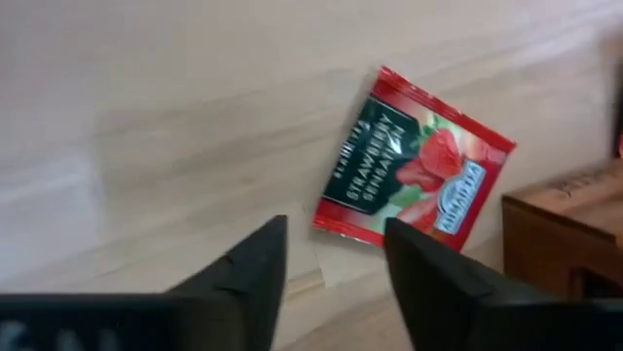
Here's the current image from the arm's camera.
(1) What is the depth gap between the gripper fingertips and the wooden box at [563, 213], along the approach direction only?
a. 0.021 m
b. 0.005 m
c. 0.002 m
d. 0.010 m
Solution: a
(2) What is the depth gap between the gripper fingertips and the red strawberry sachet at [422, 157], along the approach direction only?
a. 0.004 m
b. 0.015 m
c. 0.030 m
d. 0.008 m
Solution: c
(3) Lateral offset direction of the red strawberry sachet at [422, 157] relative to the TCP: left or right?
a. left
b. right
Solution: b
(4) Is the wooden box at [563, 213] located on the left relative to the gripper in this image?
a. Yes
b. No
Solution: b
